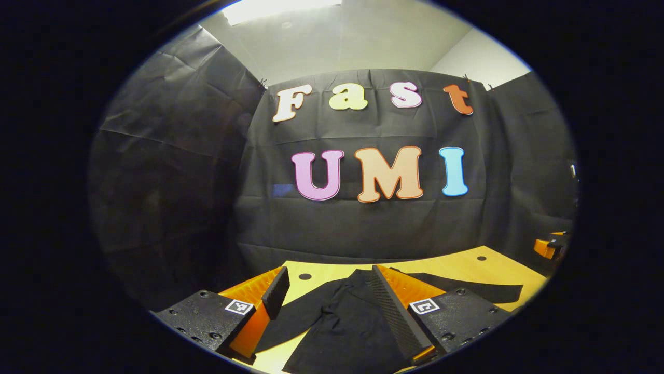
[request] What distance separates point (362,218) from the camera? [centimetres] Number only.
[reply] 83.0
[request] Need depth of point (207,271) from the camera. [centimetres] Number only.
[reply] 55.6
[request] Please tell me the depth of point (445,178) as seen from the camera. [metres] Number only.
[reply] 0.715
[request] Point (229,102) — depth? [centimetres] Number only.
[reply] 68.2
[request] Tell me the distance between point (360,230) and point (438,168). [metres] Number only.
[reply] 0.558
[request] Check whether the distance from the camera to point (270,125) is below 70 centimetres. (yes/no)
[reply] No
